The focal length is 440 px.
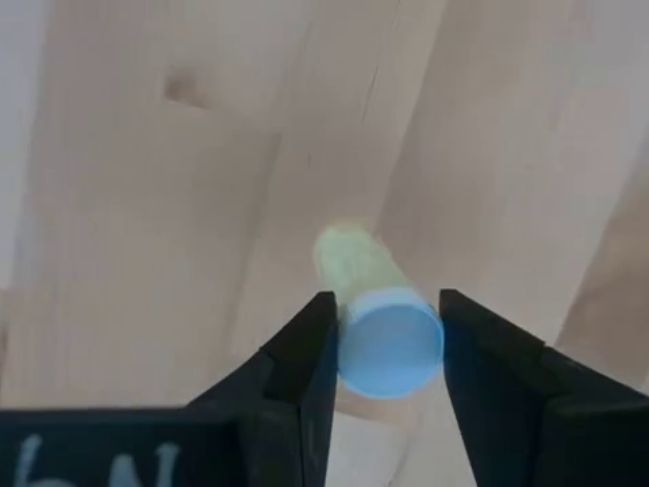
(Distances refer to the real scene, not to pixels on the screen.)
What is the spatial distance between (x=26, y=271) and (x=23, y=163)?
0.047 m

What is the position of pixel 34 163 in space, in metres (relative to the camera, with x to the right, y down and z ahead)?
(-0.119, -0.033, 0.184)

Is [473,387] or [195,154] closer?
[473,387]

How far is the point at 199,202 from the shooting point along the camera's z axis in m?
0.184

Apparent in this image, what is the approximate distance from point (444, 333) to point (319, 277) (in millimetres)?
89

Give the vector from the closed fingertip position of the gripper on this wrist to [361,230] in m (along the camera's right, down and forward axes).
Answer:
(0.000, -0.022, 0.074)

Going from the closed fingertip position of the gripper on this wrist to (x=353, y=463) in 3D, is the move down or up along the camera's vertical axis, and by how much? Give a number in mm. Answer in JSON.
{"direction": "down", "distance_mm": 87}

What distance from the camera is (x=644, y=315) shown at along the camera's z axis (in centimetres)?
18.5

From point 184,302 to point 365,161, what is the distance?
0.325 feet

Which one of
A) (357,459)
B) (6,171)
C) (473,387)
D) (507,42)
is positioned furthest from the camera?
(357,459)

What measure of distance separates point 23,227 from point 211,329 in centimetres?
9.0

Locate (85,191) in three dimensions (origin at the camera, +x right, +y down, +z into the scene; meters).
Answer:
(-0.099, -0.022, 0.186)

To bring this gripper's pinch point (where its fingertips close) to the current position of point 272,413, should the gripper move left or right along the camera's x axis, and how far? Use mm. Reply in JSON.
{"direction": "left", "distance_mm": 22}

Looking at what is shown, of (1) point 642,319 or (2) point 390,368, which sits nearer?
(2) point 390,368

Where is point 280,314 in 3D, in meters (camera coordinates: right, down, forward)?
(-0.019, 0.031, 0.193)

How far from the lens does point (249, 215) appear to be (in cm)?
18.5

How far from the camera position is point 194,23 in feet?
0.554

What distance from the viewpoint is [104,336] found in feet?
0.656

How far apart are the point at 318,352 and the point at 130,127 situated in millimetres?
146

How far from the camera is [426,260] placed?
0.185m

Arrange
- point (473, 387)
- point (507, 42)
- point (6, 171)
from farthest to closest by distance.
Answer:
point (6, 171), point (507, 42), point (473, 387)

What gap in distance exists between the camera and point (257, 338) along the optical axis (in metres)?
0.196

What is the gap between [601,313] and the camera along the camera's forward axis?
0.186 m

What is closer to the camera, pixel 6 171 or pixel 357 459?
pixel 6 171

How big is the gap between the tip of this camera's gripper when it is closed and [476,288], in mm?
92

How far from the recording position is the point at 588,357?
0.626 ft

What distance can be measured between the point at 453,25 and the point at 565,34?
0.144 ft
